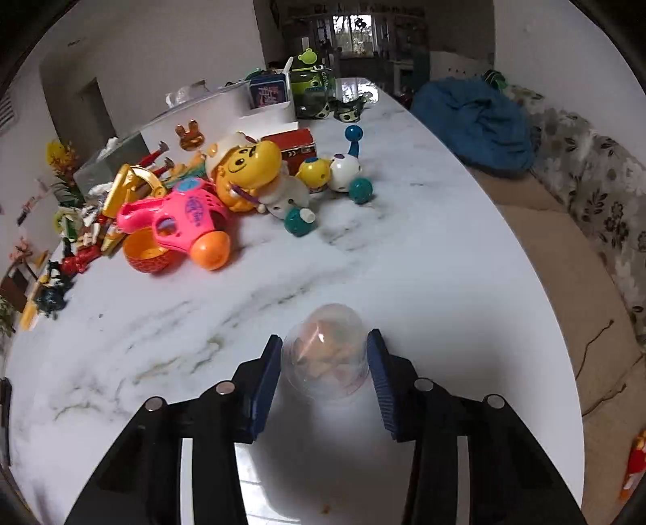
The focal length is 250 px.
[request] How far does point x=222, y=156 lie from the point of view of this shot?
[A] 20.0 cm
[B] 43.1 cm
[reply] A
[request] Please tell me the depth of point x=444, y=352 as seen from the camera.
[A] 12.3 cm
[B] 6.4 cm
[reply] A
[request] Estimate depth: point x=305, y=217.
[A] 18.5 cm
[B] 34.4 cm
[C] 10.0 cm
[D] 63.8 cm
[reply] A
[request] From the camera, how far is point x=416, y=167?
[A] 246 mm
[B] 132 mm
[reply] A
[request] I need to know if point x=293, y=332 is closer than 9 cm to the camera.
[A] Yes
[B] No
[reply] B
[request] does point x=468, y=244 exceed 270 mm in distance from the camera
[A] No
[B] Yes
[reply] A
